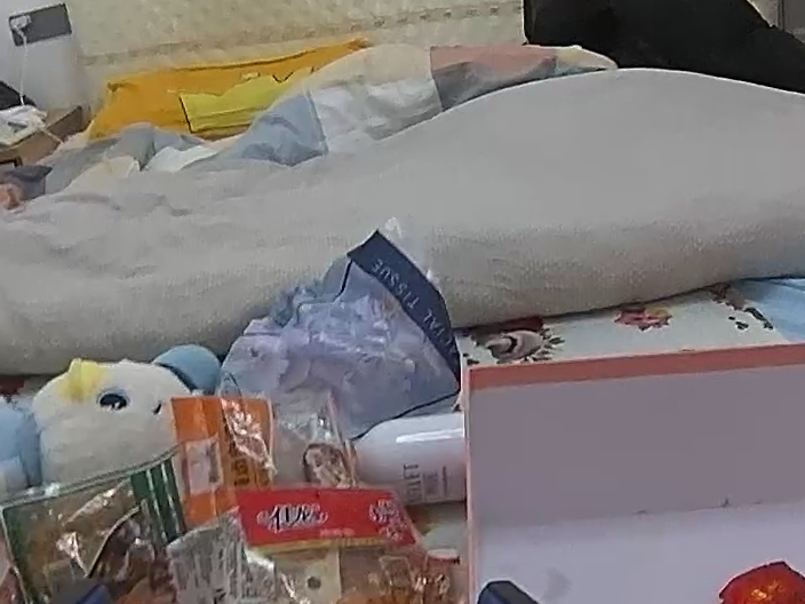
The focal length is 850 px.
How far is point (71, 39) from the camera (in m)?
2.104
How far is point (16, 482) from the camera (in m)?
0.557
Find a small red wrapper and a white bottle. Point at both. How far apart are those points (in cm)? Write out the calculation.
Small red wrapper: at (772, 603), depth ≈ 40.5 cm
White bottle: at (416, 453), depth ≈ 54.7 cm
Gap across the image ≈ 19.9 cm
Depth gap = 54.7 - 40.5 = 14.2 cm
Distance = √(gap across the image² + depth gap²) = √(19.9² + 14.2²) = 24.4 cm
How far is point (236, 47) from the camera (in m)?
1.970
